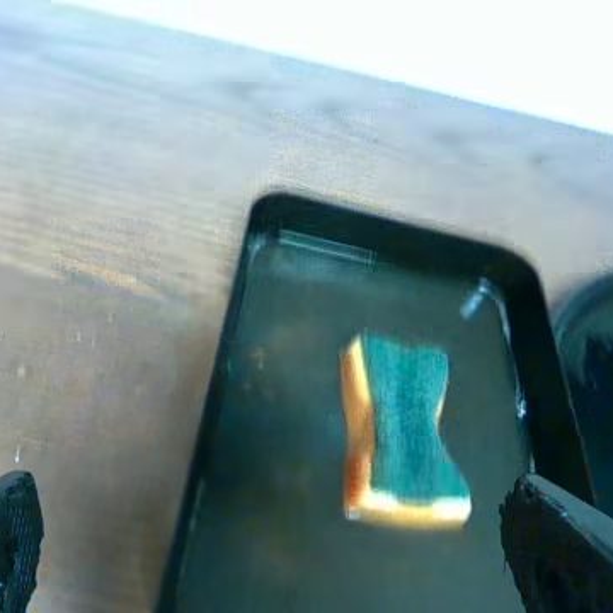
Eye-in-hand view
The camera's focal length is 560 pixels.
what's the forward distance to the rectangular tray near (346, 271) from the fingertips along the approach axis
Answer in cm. 26.7 centimetres.
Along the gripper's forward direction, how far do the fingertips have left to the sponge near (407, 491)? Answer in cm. 11.5 centimetres.
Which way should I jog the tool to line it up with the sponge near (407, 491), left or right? Right.
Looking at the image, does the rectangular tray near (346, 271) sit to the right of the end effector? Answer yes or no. Yes.
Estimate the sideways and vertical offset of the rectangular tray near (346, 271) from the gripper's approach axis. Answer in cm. Right 4.8 centimetres / down 6.7 centimetres.
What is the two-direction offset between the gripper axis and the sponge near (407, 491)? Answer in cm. Right 6.1 centimetres / down 11.0 centimetres.
